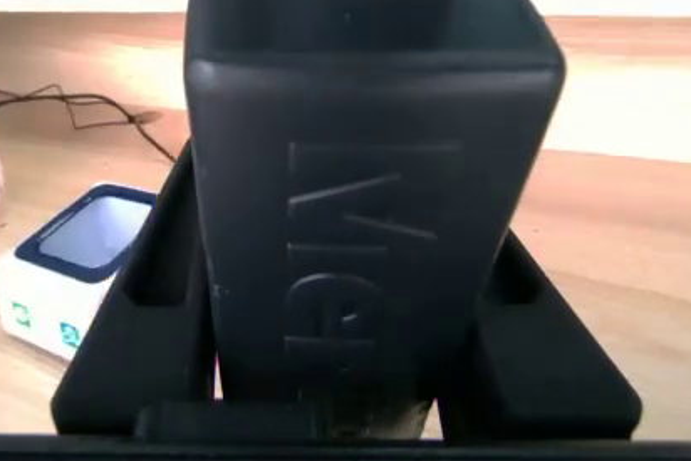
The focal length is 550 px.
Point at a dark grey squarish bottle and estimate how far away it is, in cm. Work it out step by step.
Position in the image: (374, 71)
Endpoints: (193, 149), (537, 149)
Size in pixels = 537 - 193 = 344 px
Real size ≈ 3.3 cm
Depth = focal length · real size / size in pixels = 550 · 3.3 / 344 = 5.3 cm
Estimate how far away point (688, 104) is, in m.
0.49
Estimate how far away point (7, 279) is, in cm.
34.7
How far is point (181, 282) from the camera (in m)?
0.09
